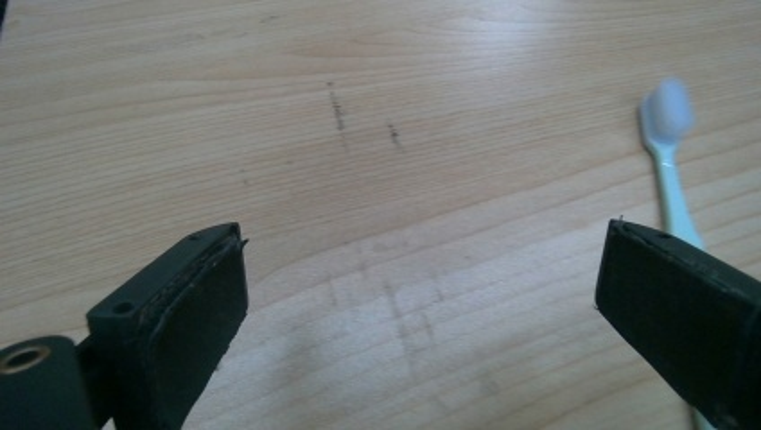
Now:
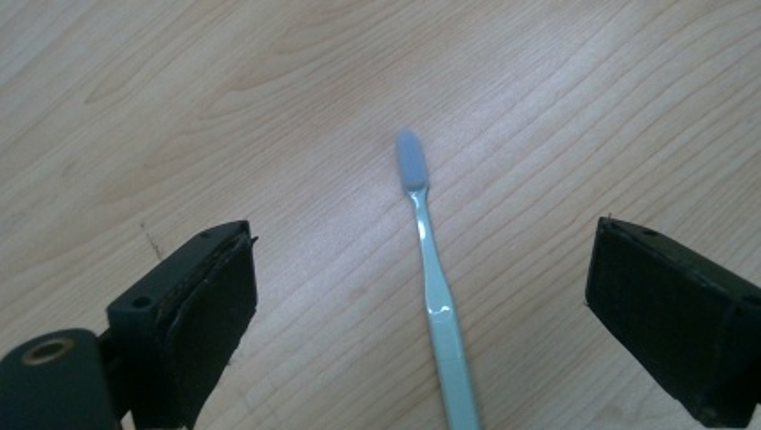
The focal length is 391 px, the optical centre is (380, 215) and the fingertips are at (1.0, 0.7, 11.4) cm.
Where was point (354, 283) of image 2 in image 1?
[572, 213]
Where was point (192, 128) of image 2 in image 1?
[417, 29]
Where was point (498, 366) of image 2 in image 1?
out of view
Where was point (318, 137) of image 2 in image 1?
[552, 75]
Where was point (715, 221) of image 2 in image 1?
out of view
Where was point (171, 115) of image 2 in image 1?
[399, 14]
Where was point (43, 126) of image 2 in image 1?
out of view
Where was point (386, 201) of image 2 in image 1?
[623, 148]
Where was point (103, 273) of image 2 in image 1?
[261, 110]
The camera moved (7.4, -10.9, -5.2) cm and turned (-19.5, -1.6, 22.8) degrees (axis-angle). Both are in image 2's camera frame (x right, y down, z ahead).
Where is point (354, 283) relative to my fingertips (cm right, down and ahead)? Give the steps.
In image 1: (572, 213)
Lens distortion: small
With the camera's turn undone = (572, 213) rotated by (19.5, 1.6, -22.8) degrees = (560, -12)
Shift in y = -12 − 283 = -295 px
Pixels from centre = -12 − 215 = -227 px
Depth = (focal length × move down − pixels from centre × move ahead) / shift = (391 × (-10.9) − (-227) × (-5.2)) / (-295) = (-4261.9 − 1180.4) / (-295) = -5442.3 / (-295) = 18.4 cm
Right of the camera = (x − centre x) × depth / focal length = (354 − 380) × 18.4 / 391 = -1.2 cm
Down from the camera = (y − centre y) × depth / focal length = (283 − 215) × 18.4 / 391 = 3.2 cm
Offset = (right, down, depth) − fingertips = (-1.2, 3.2, 18.4) − (1.0, 0.7, 11.4) = (-2.2, 2.5, 7.0) cm
Is that point where the fingertips would close? no
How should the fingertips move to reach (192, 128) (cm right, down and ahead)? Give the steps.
In image 1: (417, 29)
Lens distortion: small
With the camera's turn undone = (417, 29) rotated by (19.5, 1.6, -22.8) degrees = (312, -174)
Shift in y = -174 − 128 = -302 px
Pixels from centre = -174 − 215 = -389 px
Depth = (focal length × move down − pixels from centre × move ahead) / shift = (391 × (-10.9) − (-389) × (-5.2)) / (-302) = (-4261.9 − 2022.8) / (-302) = -6284.7 / (-302) = 20.8 cm
Right of the camera = (x − centre x) × depth / focal length = (192 − 380) × 20.8 / 391 = -10.0 cm
Down from the camera = (y − centre y) × depth / focal length = (128 − 215) × 20.8 / 391 = -4.6 cm
Offset = (right, down, depth) − fingertips = (-10.0, -4.6, 20.8) − (1.0, 0.7, 11.4) = (-11.0, -5.3, 9.4) cm
Is that point where the fingertips would close? no
